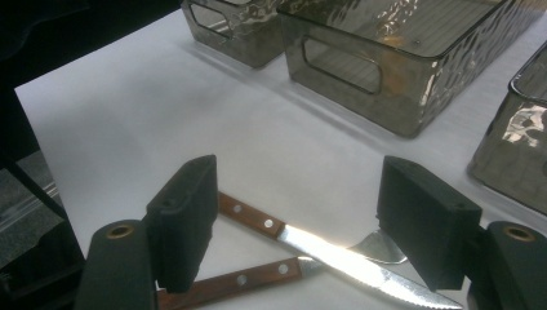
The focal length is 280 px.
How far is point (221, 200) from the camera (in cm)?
21.2
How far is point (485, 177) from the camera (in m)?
0.188
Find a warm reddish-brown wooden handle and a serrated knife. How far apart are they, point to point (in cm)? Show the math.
Warm reddish-brown wooden handle: at (225, 287), depth ≈ 17.2 cm
Serrated knife: at (370, 275), depth ≈ 16.8 cm
Offset in the image plane ≈ 8.9 cm
Depth offset = 17.2 - 16.8 = 0.4 cm
Total distance = √(offset in the image plane² + depth offset²) = √(8.9² + 0.4²) = 8.9 cm
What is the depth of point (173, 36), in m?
0.430
